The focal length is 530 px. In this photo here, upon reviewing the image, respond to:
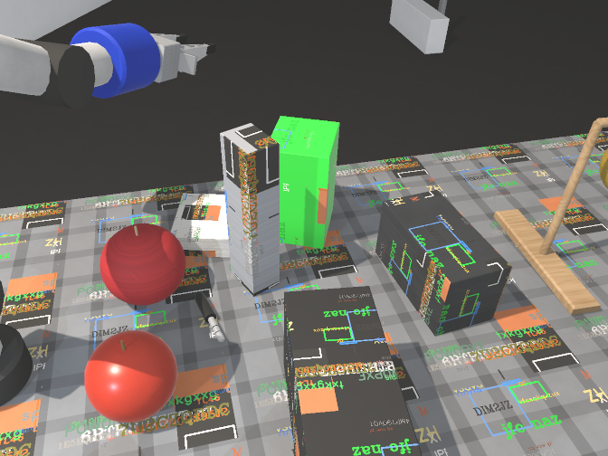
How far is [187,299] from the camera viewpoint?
541 mm

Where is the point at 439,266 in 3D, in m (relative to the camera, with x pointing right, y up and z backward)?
(0.122, -0.035, -0.483)

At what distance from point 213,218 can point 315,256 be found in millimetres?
123

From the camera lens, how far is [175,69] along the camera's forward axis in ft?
2.117

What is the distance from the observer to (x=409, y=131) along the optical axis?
2653mm

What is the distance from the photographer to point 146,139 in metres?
2.530

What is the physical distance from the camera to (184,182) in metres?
2.265

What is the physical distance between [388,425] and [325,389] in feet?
0.152

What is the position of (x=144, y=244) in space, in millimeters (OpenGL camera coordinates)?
(-150, -16, -492)

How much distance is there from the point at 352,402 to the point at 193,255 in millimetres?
298

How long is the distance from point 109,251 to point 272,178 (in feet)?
0.557

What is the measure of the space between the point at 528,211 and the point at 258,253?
1.197 ft

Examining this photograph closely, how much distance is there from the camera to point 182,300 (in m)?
0.539

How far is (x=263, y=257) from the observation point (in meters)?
0.521

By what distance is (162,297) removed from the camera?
50.9 centimetres

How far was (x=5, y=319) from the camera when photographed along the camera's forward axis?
1.679 feet

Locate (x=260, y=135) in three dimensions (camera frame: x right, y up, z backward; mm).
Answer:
(-38, 81, -461)

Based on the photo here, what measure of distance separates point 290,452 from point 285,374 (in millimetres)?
69
